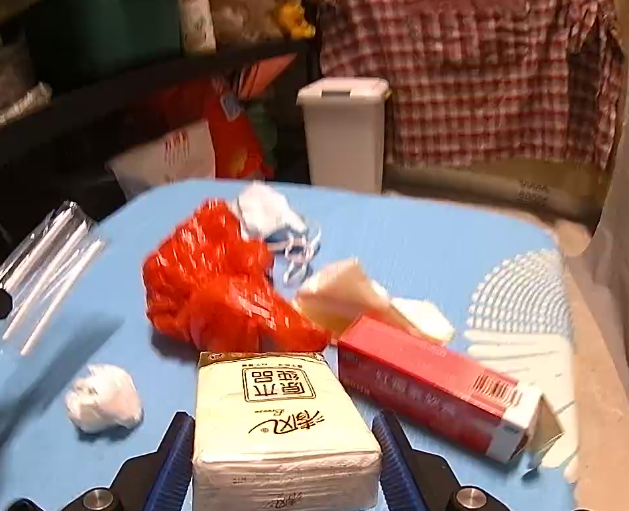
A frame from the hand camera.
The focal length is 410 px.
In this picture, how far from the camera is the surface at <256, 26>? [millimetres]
I'd estimate 899 mm.

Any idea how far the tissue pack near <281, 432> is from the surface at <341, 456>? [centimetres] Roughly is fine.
My estimate is 2 cm.

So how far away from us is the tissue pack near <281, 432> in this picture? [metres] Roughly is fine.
I'd say 0.10 m.

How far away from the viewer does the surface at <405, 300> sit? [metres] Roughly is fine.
About 0.27 m.

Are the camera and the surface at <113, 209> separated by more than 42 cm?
Yes

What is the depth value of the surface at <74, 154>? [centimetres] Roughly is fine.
Somewhere near 55 cm.

